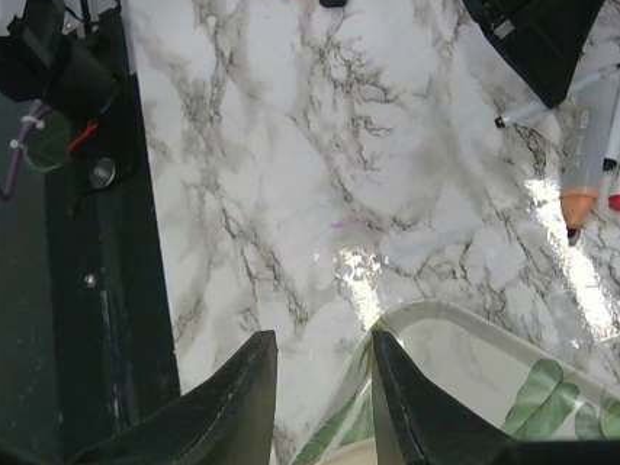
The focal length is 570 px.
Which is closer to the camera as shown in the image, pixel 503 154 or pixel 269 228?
pixel 503 154

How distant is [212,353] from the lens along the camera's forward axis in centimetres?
43.8

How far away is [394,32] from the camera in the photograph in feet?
1.489

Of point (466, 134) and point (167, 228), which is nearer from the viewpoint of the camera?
point (466, 134)

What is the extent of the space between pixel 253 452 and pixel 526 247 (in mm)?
295

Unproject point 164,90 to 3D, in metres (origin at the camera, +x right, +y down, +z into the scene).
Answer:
(-0.135, -0.131, 0.550)

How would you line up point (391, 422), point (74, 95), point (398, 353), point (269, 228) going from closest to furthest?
point (391, 422), point (398, 353), point (269, 228), point (74, 95)

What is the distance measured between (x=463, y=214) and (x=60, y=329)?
36.5 cm

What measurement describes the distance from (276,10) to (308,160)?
15.5 centimetres

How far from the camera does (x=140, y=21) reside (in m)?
0.597

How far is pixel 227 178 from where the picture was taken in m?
0.485

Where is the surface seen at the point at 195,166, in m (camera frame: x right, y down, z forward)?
(-0.098, -0.056, 0.504)

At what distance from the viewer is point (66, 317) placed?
515 mm

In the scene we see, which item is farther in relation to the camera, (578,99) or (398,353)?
(578,99)

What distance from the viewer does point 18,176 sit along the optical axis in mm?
604

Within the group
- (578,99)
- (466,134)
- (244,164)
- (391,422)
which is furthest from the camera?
(244,164)

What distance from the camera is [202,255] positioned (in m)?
0.472

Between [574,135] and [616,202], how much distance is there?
0.051 meters

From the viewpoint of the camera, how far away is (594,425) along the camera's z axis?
305 millimetres

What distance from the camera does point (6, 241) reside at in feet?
1.908

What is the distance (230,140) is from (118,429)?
253 millimetres

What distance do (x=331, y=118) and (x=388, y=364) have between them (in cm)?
36.0

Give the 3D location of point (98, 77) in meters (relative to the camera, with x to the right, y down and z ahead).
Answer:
(-0.194, -0.142, 0.546)
